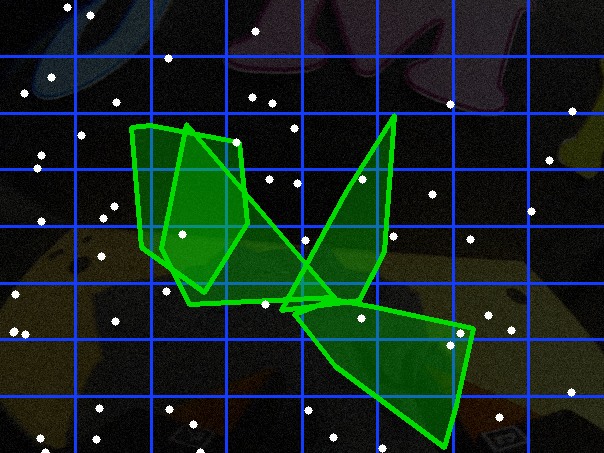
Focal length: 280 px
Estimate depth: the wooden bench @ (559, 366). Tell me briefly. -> Around 208 mm.
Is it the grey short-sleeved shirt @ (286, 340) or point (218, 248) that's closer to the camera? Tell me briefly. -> The grey short-sleeved shirt @ (286, 340), by the look of it.
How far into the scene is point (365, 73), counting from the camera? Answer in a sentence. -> The depth is 261 mm.
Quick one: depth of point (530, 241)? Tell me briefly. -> Close to 424 mm.
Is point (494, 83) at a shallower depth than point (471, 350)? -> Yes
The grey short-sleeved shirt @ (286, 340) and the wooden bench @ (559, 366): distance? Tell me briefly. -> 404 mm
